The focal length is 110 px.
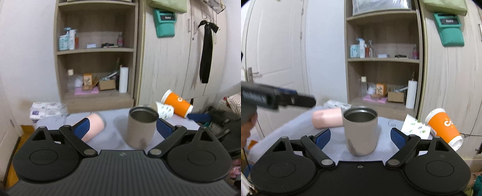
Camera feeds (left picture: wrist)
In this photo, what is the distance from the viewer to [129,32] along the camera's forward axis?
0.670 m

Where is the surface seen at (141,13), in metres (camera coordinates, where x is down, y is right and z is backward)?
(-0.458, 0.114, -0.519)

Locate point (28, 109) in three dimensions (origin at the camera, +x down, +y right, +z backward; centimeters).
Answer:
(17.8, -104.6, -91.7)

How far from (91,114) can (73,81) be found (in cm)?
54.5

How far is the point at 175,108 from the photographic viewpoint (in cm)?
42.0

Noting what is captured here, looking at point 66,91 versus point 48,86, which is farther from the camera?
point 48,86

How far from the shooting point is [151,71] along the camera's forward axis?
2.144 ft

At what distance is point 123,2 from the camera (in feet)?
1.627

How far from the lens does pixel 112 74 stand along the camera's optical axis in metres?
0.872

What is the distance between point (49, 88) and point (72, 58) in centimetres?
39.3

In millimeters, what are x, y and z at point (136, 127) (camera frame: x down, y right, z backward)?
(77, 33, -245)

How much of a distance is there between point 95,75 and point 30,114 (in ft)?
2.124

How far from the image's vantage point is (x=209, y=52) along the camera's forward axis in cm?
57.3

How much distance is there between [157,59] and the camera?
630 millimetres

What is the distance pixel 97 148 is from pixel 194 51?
2.819ft

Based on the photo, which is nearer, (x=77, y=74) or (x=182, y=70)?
(x=182, y=70)

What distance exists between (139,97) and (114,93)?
18.3cm

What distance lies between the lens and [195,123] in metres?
0.381

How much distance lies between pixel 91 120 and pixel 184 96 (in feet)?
2.614

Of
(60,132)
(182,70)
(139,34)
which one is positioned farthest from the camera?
(182,70)

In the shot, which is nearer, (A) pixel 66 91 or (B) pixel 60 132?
(B) pixel 60 132

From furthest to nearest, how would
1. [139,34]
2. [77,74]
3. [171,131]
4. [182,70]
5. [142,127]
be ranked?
[77,74]
[182,70]
[139,34]
[142,127]
[171,131]

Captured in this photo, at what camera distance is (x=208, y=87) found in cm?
91.6
